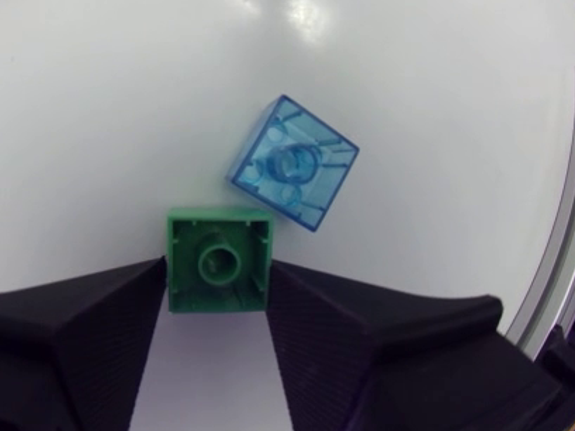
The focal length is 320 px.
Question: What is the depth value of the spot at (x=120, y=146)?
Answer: 3.9 inches

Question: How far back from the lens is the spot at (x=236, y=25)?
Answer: 4.1 inches

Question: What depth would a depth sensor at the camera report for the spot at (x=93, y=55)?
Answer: 3.5 inches

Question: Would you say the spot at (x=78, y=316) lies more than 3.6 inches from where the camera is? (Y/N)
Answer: N

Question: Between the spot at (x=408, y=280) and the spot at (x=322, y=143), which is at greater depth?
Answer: the spot at (x=408, y=280)

